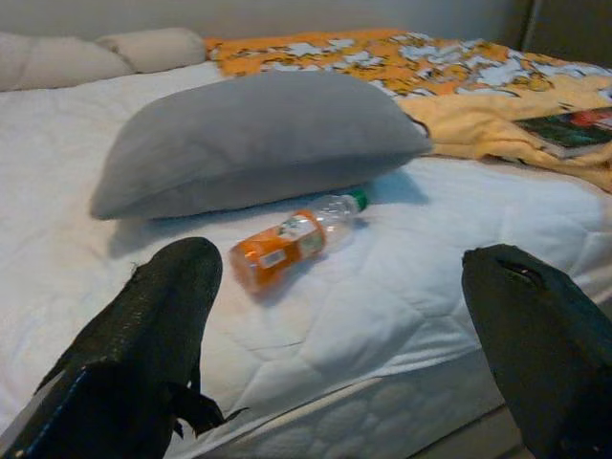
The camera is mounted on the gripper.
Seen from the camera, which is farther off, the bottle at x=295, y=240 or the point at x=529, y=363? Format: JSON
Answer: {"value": "bottle at x=295, y=240"}
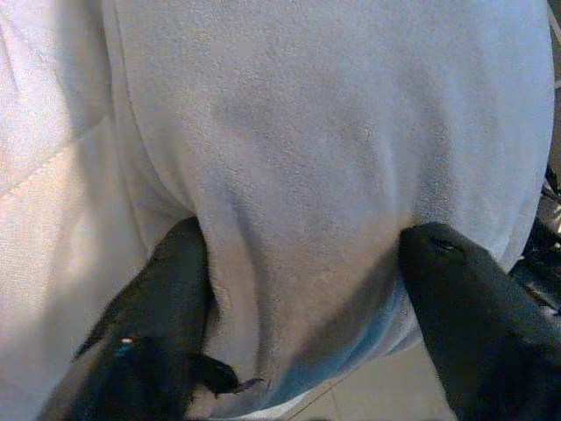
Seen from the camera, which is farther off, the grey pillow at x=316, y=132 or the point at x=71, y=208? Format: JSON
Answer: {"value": "point at x=71, y=208"}
